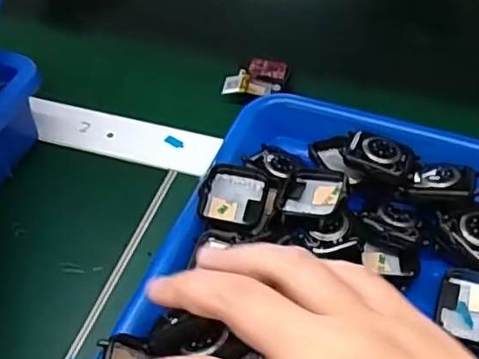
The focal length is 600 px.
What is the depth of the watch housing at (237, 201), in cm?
35.0
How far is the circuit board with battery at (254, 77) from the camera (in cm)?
48.0
